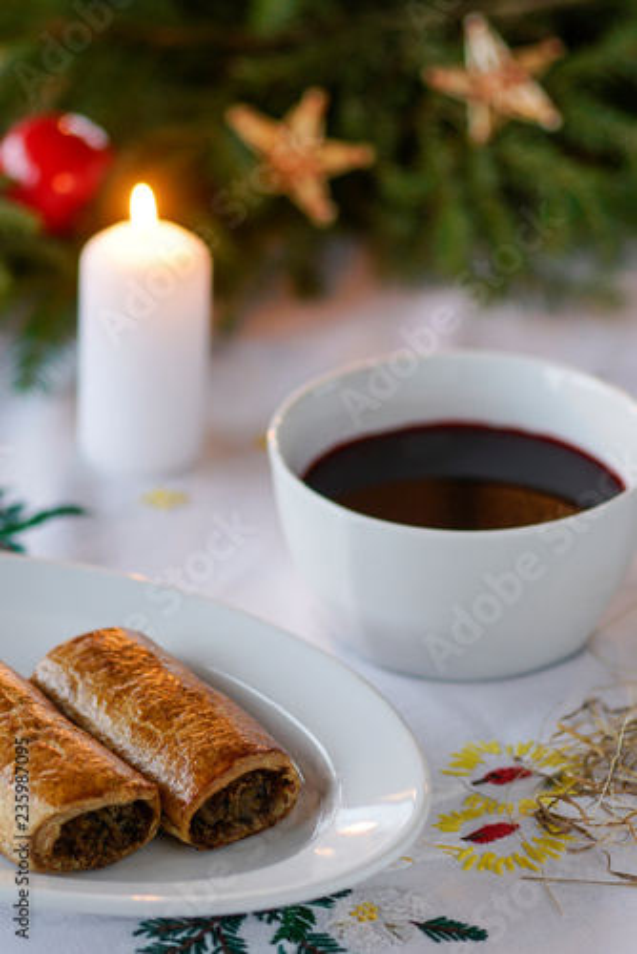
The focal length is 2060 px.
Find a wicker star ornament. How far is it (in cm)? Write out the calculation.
Location: (300, 153)
Edges: (237, 103), (336, 207)
Size in the image = √((336 − 237)² + (207 − 103)²) = 144 px
Actual size ≈ 5.9 cm
Distance from the camera = focal length × actual size / size in the image = 2060 × 5.9 / 144 = 84.4 cm
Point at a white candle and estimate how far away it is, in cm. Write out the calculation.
Location: (143, 342)
Edges: (140, 472), (147, 189)
Size in the image = √((147 − 140)² + (472 − 189)²) = 283 px
Actual size ≈ 10.3 cm
Distance from the camera = focal length × actual size / size in the image = 2060 × 10.3 / 283 = 75.0 cm
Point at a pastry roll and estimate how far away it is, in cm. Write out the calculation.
Location: (172, 735)
Edges: (60, 645), (279, 819)
Size in the image = √((279 − 60)² + (819 − 645)²) = 280 px
Actual size ≈ 7.7 cm
Distance from the camera = focal length × actual size / size in the image = 2060 × 7.7 / 280 = 56.6 cm
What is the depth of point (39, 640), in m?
0.622
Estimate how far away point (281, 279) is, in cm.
88.8
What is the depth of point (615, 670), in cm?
64.5
